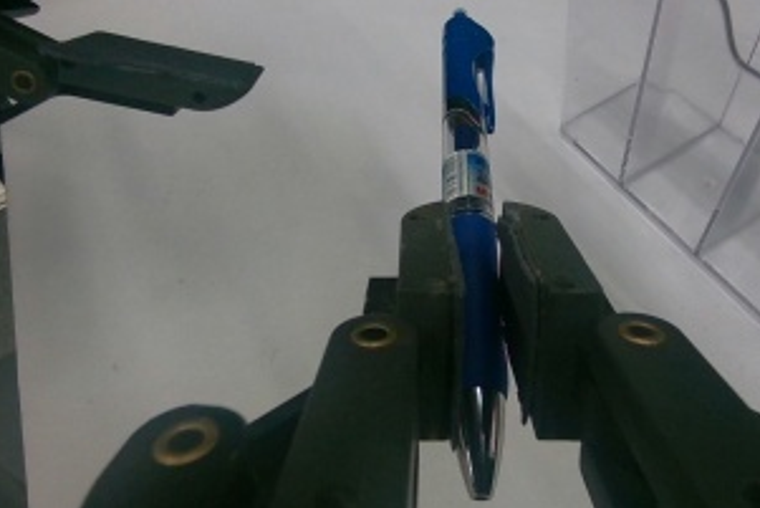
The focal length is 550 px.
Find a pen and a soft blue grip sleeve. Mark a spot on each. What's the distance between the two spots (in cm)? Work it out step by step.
Pen: at (468, 41), depth ≈ 16.5 cm
Soft blue grip sleeve: at (473, 226), depth ≈ 9.8 cm
Gap in the image plane ≈ 5.4 cm
Depth gap = 16.5 - 9.8 = 6.7 cm
Total distance = √(gap in the image plane² + depth gap²) = √(5.4² + 6.7²) = 8.6 cm
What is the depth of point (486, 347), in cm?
8.7
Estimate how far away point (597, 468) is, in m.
0.070
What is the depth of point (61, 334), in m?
0.230
